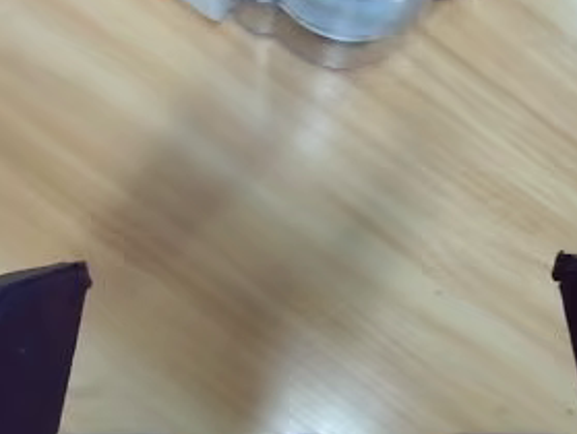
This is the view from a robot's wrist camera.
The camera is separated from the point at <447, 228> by 25.8 centimetres.
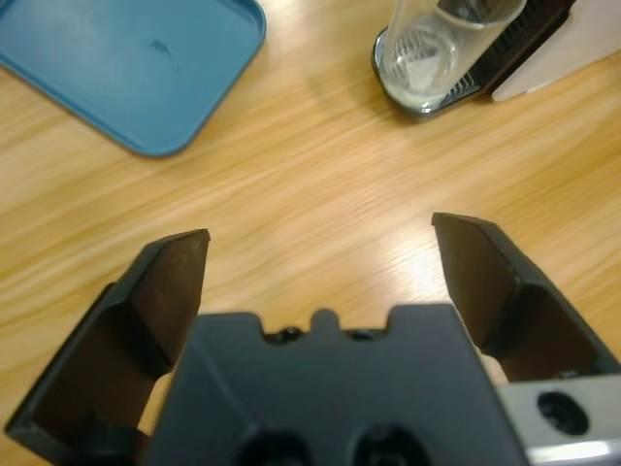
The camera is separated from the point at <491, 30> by 16.9 centimetres.
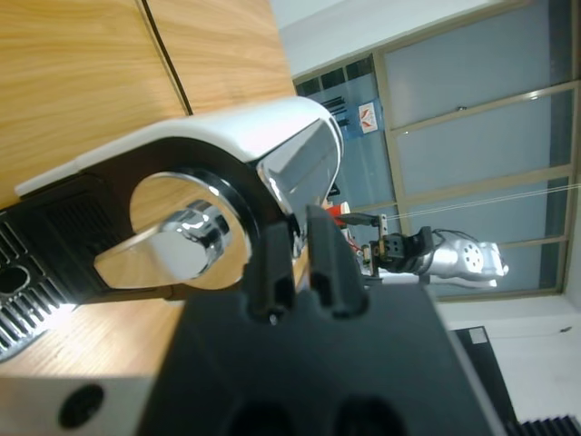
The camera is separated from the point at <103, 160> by 13.2 centimetres.
